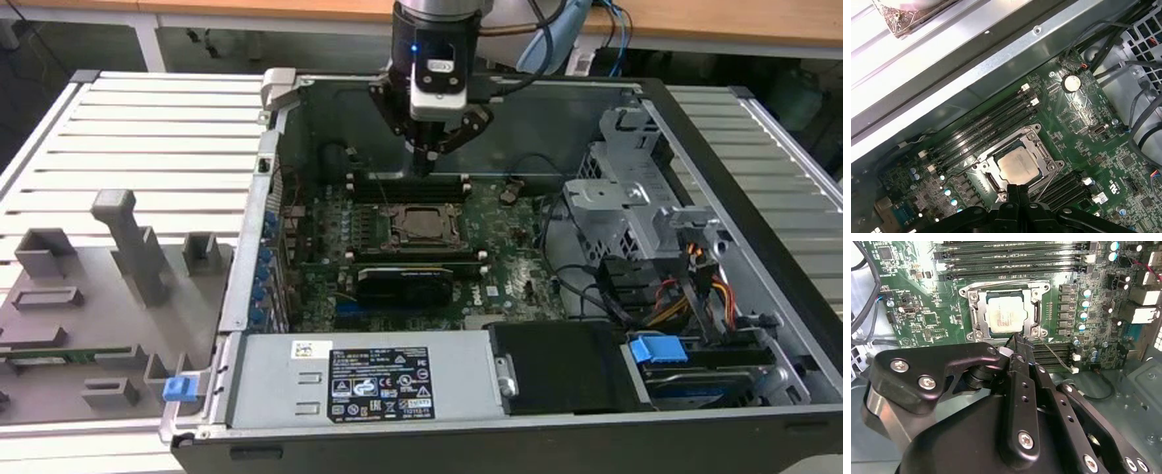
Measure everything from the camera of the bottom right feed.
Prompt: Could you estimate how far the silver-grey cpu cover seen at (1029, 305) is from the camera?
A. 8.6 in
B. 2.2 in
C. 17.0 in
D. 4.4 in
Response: A

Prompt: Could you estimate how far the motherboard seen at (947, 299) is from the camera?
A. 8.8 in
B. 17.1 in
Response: A

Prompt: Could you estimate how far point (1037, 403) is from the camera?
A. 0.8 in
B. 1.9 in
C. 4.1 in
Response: C

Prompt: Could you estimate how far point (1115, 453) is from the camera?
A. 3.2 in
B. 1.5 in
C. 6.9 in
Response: A

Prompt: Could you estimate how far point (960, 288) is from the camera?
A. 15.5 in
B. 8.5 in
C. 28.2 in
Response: B

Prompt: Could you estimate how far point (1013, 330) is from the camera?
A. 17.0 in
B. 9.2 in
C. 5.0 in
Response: B

